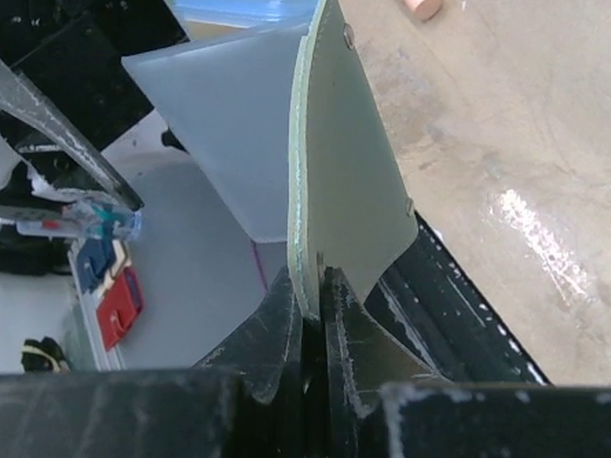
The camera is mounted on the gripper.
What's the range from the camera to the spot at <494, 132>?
15.5 inches

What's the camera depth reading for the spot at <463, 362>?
15.7 inches

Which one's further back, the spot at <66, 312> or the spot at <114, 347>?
the spot at <66, 312>

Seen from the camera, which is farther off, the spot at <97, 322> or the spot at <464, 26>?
the spot at <97, 322>

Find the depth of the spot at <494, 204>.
15.3 inches

